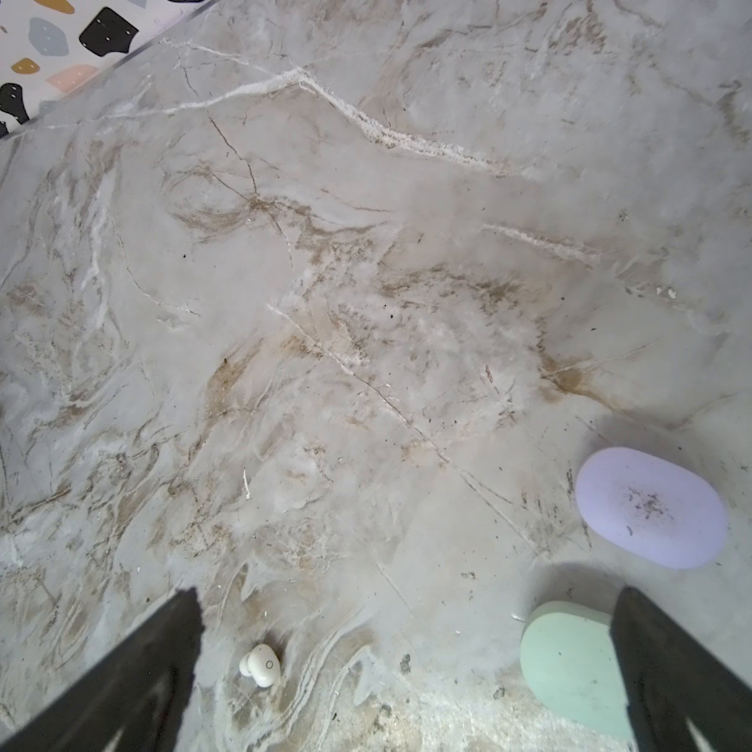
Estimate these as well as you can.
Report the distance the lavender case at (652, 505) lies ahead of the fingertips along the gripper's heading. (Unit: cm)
Still 7.3 cm.
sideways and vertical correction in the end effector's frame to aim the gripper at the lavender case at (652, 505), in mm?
You'd move 105 mm right and 40 mm down.
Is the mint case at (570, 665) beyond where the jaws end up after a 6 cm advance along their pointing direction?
No
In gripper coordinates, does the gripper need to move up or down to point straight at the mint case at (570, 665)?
Move down.
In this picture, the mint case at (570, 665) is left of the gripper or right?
Going by the photo, right.
